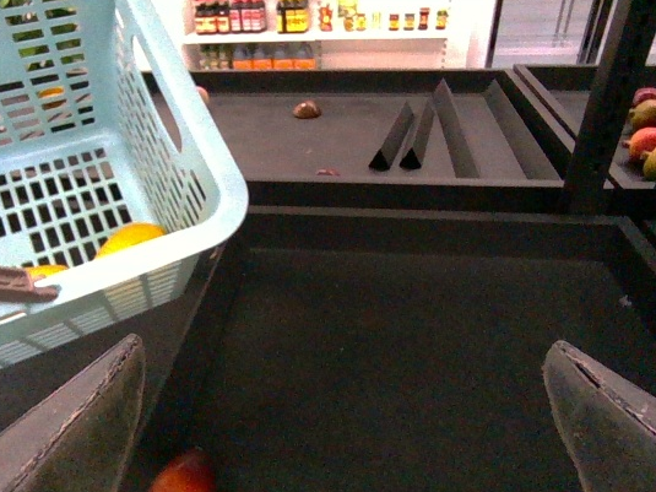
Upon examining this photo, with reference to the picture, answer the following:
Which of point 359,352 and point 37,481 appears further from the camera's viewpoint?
point 359,352

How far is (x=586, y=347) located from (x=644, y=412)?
64.1 centimetres

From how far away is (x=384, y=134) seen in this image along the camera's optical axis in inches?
48.01

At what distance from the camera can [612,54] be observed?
68.1cm

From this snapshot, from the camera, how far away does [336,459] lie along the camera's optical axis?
512 millimetres

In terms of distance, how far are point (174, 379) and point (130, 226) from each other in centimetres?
20.6

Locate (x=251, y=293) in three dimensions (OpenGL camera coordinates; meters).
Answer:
(-0.115, -0.072, -0.733)

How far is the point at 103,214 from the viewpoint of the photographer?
0.462 meters

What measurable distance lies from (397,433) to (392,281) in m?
0.266

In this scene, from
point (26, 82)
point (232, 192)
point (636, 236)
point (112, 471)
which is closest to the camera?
point (112, 471)

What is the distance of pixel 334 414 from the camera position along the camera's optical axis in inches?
22.05

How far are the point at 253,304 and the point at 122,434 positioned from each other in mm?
633

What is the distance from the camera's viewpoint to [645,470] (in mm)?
76

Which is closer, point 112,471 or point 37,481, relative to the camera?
point 37,481

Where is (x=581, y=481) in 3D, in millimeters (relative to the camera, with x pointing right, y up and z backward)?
(45, -42, -89)

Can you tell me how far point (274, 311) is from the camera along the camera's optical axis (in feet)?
2.309

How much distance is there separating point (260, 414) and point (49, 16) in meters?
0.446

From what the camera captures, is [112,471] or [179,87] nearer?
[112,471]

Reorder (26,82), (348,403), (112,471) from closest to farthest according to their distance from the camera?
(112,471)
(26,82)
(348,403)

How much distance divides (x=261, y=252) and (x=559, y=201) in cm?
50.9

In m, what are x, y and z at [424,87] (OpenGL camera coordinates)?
(0.285, 0.467, -1.454)

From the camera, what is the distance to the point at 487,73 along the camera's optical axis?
4.701ft

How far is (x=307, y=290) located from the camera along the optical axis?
2.433 feet
